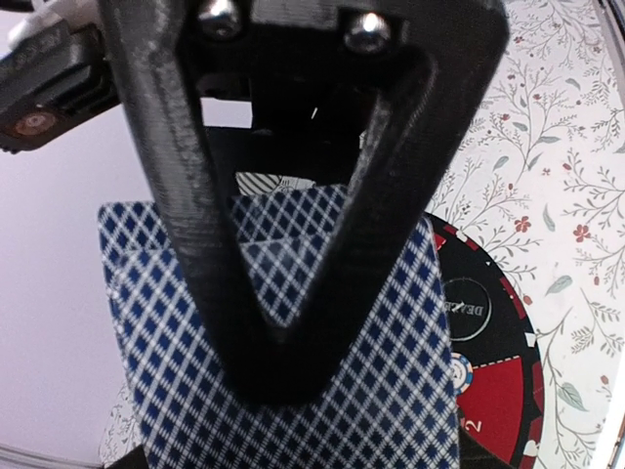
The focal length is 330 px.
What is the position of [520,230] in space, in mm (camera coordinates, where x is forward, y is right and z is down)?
(284, 209, 0)

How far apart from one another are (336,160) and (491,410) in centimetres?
24.3

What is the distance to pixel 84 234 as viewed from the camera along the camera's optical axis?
50.1 centimetres

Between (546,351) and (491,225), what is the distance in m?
0.138

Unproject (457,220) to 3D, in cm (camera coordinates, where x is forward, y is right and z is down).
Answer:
(33.3, 15.9, -1.1)

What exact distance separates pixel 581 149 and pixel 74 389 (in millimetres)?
878

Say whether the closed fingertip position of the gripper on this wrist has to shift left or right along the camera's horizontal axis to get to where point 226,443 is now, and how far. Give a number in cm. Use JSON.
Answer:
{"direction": "left", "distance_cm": 1.7}

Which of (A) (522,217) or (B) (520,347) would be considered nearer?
(B) (520,347)

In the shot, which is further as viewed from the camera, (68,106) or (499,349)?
(499,349)

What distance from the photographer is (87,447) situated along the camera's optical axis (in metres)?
0.492

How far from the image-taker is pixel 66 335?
48.0 cm

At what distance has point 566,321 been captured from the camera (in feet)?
0.721

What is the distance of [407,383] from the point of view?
65 mm

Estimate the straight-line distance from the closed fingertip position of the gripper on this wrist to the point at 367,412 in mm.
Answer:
36

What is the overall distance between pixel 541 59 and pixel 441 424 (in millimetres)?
505

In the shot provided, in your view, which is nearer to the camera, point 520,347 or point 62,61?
point 62,61

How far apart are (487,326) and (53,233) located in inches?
25.11

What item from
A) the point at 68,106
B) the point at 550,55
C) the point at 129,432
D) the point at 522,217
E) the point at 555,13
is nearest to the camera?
the point at 68,106

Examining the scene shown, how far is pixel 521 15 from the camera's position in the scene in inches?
16.12

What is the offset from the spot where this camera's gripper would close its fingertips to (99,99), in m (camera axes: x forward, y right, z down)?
(0.002, -0.075, -0.098)

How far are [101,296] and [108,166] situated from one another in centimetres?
24.0

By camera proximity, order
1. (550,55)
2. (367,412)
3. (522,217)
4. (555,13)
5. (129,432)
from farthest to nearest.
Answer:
(129,432), (555,13), (550,55), (522,217), (367,412)

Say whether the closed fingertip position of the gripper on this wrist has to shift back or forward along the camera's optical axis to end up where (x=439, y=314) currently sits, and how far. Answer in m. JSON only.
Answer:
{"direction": "back", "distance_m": 0.023}

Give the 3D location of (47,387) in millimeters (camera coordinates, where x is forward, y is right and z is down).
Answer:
(443, -493, 296)

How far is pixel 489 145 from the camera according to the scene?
13.74 inches

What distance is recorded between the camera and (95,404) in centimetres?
51.6

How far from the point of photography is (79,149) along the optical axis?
1.561 ft
